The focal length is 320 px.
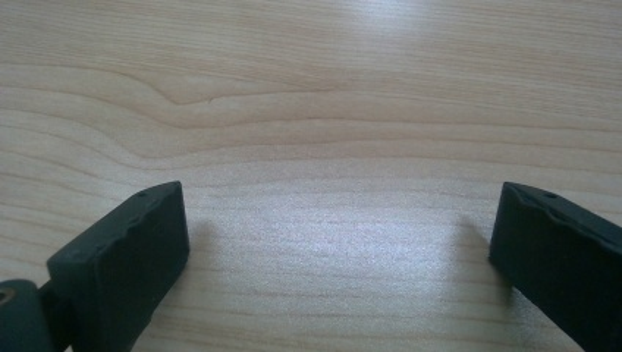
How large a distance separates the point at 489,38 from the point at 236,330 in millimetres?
153

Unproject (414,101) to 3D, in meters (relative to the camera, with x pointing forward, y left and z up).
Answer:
(0.124, -0.041, 0.029)

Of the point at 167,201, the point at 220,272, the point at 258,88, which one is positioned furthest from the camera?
the point at 258,88

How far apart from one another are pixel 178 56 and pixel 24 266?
9.3 centimetres

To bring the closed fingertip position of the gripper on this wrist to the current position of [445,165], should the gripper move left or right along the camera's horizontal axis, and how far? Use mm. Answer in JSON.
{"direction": "right", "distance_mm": 39}

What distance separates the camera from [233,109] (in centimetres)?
12.3

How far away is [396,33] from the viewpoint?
5.56 inches

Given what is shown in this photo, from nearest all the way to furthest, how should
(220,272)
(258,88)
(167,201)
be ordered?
(167,201) < (220,272) < (258,88)

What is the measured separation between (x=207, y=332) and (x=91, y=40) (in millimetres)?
134

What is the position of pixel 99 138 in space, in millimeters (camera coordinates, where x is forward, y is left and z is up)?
(117, 78, 14)

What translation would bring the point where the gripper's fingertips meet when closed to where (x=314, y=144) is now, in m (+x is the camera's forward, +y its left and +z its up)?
(0.003, 0.007, 0.020)

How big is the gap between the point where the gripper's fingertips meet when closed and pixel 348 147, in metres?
0.02

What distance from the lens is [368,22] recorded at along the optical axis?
144 millimetres

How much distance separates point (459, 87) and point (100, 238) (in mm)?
130

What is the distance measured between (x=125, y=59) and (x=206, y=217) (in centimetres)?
8.3

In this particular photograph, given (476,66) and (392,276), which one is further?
(476,66)

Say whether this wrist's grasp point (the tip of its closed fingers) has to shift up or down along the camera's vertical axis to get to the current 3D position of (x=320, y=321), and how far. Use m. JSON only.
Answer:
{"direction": "down", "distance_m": 0.033}

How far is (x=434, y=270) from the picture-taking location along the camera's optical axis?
3.79 inches

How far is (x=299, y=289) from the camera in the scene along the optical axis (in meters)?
0.09

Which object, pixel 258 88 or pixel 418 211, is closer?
pixel 418 211

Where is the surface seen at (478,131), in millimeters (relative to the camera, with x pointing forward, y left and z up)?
(118, -63, 17)

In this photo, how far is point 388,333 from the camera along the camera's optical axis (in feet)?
0.29

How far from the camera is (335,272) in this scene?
0.10 meters

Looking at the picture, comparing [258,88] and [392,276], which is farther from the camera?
[258,88]

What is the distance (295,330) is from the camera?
89 mm

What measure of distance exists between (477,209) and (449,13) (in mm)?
96

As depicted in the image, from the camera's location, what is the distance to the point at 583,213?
0.222 ft
